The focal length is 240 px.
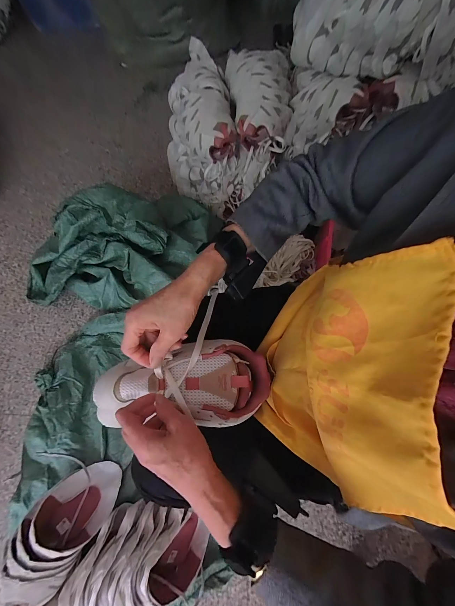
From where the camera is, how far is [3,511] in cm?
58.6

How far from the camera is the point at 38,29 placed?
1113 mm

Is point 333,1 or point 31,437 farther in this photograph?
point 31,437

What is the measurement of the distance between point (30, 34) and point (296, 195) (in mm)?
1616

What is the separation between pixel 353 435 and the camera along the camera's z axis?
0.704 feet

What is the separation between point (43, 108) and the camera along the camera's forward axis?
1262mm

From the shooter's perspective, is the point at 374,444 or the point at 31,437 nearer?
the point at 374,444

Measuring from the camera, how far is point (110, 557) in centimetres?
46.7

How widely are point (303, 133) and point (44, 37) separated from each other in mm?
1316

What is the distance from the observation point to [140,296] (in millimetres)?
799

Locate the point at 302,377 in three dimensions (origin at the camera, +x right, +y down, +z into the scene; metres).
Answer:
(0.098, 0.099, 0.310)

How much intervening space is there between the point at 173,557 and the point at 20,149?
148.5 cm

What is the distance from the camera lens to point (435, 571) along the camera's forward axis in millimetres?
186

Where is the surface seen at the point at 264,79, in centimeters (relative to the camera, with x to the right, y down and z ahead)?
(8.5, -51.2, 59.7)

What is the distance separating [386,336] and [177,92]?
0.819 metres

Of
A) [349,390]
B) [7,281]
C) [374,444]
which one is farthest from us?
[7,281]

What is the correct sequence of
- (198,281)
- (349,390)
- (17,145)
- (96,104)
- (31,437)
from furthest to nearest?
(96,104) → (17,145) → (31,437) → (198,281) → (349,390)

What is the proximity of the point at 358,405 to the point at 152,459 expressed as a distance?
0.202 meters

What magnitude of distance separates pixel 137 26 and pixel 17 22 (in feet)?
2.506

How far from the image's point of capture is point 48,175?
988mm

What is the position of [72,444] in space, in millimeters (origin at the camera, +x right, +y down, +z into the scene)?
(-433, 403, 640)

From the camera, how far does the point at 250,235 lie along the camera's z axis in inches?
12.80
